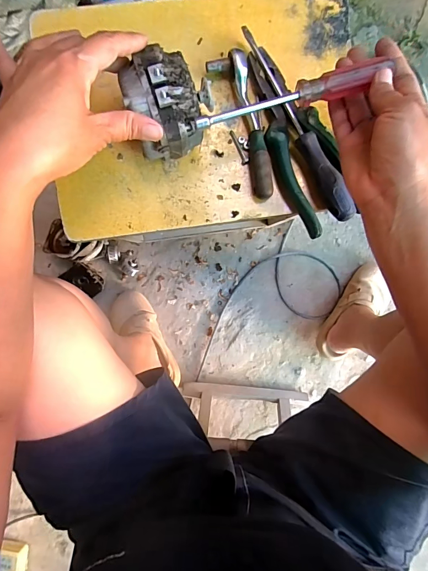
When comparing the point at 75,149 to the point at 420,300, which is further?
the point at 420,300

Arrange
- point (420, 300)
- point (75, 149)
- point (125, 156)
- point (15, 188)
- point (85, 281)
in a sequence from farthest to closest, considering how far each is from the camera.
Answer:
1. point (85, 281)
2. point (125, 156)
3. point (420, 300)
4. point (75, 149)
5. point (15, 188)

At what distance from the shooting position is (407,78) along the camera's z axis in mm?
301

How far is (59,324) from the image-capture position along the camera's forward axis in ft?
1.122

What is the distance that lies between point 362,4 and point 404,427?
95.9 cm

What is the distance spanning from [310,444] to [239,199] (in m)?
0.293

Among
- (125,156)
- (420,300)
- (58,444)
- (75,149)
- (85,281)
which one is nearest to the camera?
(75,149)

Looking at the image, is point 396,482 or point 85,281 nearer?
point 396,482

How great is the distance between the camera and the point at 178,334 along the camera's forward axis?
2.660 feet

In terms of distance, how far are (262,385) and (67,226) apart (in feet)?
1.964

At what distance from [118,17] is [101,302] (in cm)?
56.1

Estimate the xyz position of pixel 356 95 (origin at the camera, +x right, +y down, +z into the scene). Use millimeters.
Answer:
(132, -175, 322)

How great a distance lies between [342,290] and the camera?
0.820 meters

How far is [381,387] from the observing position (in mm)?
391

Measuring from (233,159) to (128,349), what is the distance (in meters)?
0.357

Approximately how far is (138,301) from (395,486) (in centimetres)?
57.7

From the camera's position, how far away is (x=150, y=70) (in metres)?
0.283

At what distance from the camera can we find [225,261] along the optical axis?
32.14 inches

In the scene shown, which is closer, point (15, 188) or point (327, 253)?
point (15, 188)

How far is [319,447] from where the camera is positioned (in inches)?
15.74

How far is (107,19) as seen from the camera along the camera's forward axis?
1.182 ft

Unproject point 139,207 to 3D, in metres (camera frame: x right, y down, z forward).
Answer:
(-0.081, -0.084, 0.381)

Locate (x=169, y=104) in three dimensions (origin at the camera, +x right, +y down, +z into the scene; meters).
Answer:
(-0.037, -0.151, 0.291)
